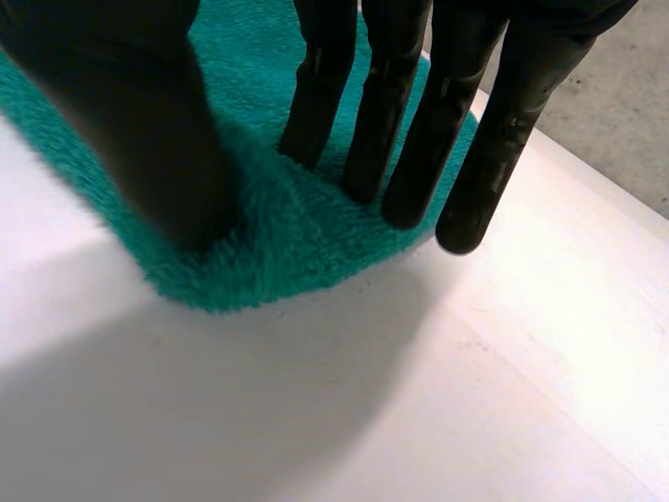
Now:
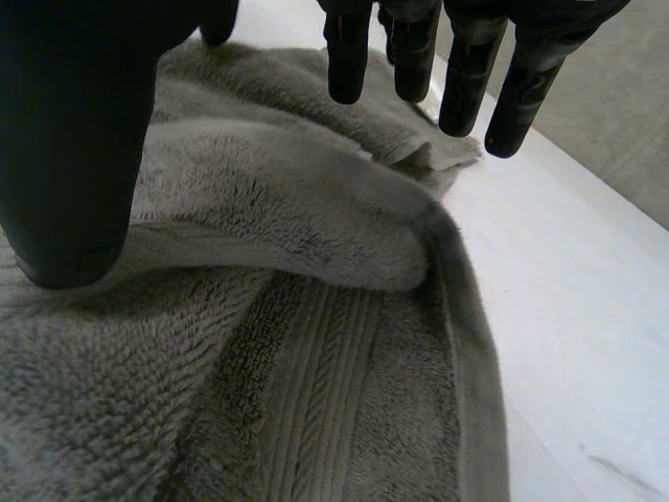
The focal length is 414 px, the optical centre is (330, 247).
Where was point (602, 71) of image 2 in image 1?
out of view
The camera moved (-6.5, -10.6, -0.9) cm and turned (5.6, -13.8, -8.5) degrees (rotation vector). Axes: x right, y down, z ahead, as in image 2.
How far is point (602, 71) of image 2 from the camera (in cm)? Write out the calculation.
Match in image 1: out of view, so can't triangulate
Estimated depth ~ 62.3 cm
